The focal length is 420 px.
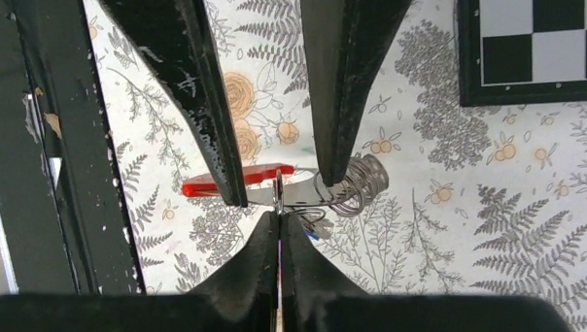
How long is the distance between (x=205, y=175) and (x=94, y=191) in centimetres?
10.4

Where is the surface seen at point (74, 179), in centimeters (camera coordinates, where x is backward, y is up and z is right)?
(-37.2, -1.2, -19.8)

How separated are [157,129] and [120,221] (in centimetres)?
9.0

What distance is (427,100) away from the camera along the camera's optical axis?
0.34 metres

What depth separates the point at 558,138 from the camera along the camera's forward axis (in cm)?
33.0

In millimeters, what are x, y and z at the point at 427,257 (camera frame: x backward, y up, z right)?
(-347, -75, 110)

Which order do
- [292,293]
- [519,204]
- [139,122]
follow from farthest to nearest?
1. [139,122]
2. [519,204]
3. [292,293]

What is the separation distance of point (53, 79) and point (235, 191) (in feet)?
1.06

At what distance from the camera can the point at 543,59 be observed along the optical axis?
0.31 m

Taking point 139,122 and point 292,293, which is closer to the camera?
point 292,293

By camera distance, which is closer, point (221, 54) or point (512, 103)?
point (512, 103)

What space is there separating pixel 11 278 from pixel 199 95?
393 millimetres

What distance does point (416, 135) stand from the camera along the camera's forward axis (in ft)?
1.12

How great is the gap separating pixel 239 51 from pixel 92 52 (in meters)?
0.13

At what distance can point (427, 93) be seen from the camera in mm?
338

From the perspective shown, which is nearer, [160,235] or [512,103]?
[512,103]

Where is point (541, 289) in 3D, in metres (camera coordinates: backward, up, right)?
(-0.339, -0.100, 0.199)

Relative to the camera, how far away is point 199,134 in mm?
109

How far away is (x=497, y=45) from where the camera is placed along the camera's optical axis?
31.2cm

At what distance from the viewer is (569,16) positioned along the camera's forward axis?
305 mm

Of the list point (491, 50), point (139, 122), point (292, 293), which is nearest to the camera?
point (292, 293)

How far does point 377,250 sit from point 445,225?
59 millimetres

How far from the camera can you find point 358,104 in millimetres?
112
